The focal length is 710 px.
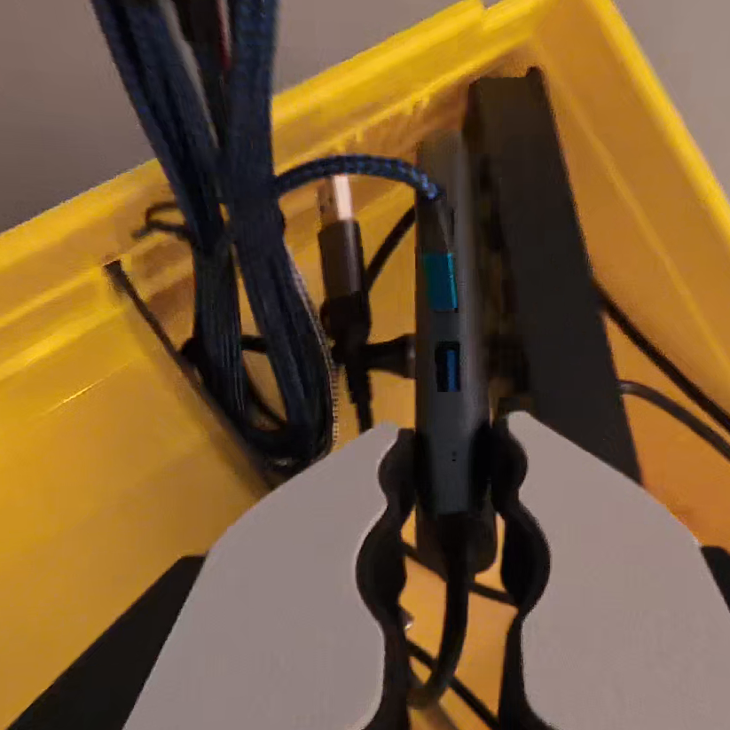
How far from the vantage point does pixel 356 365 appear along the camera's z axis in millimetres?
176

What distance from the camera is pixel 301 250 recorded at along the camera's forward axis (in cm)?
24.9

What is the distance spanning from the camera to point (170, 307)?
22.8cm

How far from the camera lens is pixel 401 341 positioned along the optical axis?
0.577ft

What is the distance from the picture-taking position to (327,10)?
29.6 centimetres

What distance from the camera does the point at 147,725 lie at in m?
0.07

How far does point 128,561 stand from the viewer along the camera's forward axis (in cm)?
24.1
